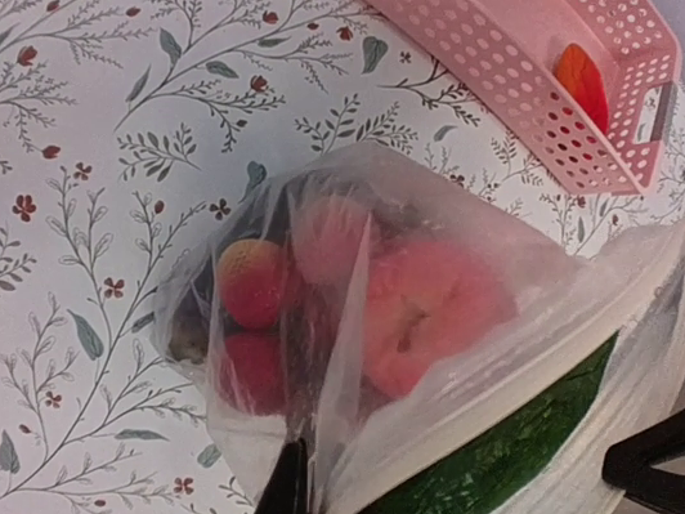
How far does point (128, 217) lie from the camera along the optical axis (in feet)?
0.808

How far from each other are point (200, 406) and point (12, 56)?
270 millimetres

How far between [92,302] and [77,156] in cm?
9.2

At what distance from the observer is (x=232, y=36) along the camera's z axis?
26.5 cm

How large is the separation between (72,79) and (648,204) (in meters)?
0.546

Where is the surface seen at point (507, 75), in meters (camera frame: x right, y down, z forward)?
(0.118, -0.126, 0.276)

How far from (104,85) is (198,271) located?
137 millimetres

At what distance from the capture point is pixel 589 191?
1.101ft

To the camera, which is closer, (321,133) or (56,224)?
(56,224)

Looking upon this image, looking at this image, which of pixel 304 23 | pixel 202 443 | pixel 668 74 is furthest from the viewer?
pixel 668 74

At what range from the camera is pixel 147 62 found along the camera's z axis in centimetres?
24.7

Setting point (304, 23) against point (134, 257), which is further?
point (304, 23)

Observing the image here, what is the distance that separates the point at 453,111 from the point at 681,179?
1.186 feet

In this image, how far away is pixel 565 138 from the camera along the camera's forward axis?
0.288 meters

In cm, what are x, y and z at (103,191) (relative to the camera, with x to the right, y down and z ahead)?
(-14.7, -4.0, 24.1)

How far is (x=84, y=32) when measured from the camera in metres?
0.232

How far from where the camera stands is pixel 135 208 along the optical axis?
0.248 m

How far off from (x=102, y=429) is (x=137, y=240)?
126 mm

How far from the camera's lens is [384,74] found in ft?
0.986

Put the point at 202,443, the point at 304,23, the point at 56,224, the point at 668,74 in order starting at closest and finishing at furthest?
the point at 56,224, the point at 202,443, the point at 304,23, the point at 668,74

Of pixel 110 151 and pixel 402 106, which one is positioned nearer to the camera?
pixel 110 151

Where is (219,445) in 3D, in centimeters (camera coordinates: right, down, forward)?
(-7.9, 12.4, 26.3)

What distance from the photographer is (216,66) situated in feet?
0.861
